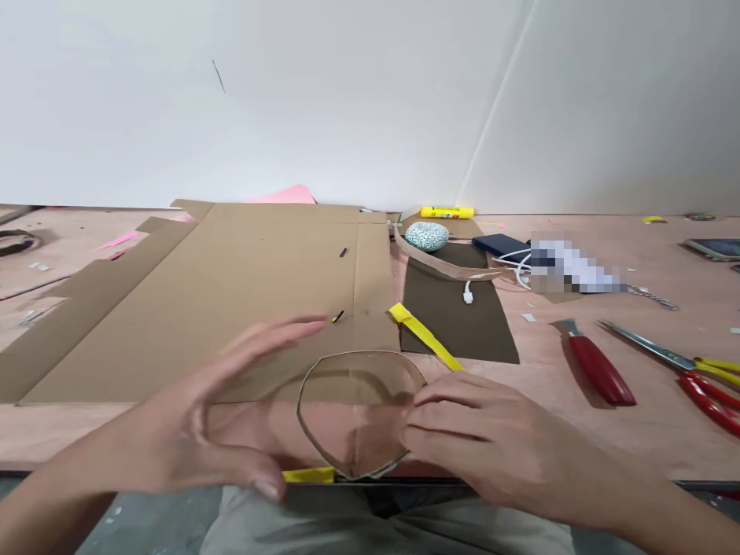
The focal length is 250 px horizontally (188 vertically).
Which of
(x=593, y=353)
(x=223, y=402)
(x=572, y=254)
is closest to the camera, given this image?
(x=223, y=402)

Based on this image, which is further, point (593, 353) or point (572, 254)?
point (572, 254)

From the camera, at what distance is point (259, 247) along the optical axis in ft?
1.43

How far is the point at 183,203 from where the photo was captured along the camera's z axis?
544mm

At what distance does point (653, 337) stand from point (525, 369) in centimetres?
19.7

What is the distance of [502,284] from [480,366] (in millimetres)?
190

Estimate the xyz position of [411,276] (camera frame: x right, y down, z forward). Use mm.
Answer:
(69, -3, 411)

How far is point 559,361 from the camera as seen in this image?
0.30 meters

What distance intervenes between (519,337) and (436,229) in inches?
10.13

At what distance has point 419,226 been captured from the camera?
1.445 ft

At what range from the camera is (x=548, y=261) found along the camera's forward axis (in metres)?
0.47

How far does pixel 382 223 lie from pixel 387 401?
400mm

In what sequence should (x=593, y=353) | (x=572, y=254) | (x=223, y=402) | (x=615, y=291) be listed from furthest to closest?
1. (x=572, y=254)
2. (x=615, y=291)
3. (x=593, y=353)
4. (x=223, y=402)

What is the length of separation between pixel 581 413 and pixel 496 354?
98 millimetres

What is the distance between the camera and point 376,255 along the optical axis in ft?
1.40

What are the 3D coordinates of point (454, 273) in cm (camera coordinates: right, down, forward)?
(13.3, -1.0, 38.9)

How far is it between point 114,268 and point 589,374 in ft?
2.24

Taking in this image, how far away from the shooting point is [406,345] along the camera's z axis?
0.999 ft

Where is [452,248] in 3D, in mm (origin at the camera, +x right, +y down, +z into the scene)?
(160, -76, 481)

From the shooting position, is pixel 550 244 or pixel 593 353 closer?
pixel 593 353

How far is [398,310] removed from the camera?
0.32m

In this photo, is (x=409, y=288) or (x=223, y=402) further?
(x=409, y=288)

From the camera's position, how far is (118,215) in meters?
0.57
